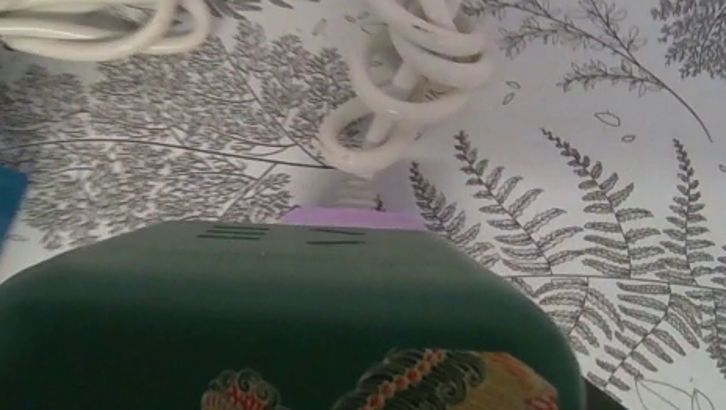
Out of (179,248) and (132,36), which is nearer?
(179,248)

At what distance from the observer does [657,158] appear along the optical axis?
0.24m

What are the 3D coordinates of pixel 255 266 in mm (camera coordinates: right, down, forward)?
(-10, 6, 65)

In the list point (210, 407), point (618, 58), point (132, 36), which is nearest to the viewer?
point (210, 407)

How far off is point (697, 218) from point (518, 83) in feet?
0.24

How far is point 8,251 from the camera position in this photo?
23.7 centimetres

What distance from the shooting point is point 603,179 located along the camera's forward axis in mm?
242

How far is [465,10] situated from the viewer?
251mm

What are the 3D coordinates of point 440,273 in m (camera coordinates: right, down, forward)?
(0.007, 0.006, 0.067)

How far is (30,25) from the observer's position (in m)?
0.23

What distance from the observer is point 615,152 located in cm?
24.3

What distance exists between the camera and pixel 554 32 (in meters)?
0.25

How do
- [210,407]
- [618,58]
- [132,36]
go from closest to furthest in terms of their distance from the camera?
[210,407] → [132,36] → [618,58]

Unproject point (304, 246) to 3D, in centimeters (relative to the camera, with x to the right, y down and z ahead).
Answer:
(-0.7, 0.5, 8.1)

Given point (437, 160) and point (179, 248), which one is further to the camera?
point (437, 160)

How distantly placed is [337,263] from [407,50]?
6.34 inches

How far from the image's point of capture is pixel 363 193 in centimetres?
24.0

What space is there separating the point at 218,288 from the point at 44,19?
214 mm

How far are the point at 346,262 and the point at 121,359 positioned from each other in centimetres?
2.5

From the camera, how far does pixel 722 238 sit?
0.785 ft

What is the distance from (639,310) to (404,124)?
0.10 metres

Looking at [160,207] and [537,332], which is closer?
[537,332]

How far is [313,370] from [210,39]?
0.21 m
